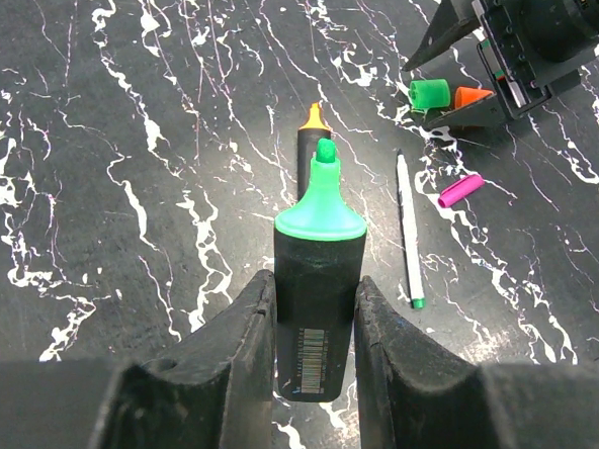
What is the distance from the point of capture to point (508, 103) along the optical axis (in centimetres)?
29.9

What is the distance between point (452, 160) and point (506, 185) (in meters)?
0.052

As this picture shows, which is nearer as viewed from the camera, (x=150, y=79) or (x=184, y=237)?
(x=184, y=237)

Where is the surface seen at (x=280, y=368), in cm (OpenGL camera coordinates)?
(-0.6, -5.0, -15.2)

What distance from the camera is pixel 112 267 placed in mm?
340

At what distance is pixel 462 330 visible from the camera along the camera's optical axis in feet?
1.108

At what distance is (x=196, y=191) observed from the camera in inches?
14.16

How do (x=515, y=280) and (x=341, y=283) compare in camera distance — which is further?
(x=515, y=280)

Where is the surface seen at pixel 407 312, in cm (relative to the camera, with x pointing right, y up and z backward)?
(8.5, -7.0, -34.0)

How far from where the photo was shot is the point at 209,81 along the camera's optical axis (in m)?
0.387

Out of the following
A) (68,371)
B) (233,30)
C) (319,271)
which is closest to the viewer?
(68,371)

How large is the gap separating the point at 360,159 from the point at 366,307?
0.906 feet

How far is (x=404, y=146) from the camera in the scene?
37.8cm

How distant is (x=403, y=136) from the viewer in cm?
38.1

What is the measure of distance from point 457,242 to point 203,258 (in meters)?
0.206

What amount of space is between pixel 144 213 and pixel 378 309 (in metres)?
0.285

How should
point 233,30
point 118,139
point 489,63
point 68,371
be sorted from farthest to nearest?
1. point 233,30
2. point 118,139
3. point 489,63
4. point 68,371

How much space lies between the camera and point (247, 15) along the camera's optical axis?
1.335 ft

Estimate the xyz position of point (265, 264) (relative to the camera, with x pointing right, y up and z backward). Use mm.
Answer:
(-26, -31, -346)

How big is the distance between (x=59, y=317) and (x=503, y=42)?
37.2 centimetres

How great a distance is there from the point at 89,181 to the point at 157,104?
85 millimetres

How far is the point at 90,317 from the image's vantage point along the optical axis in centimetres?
33.0
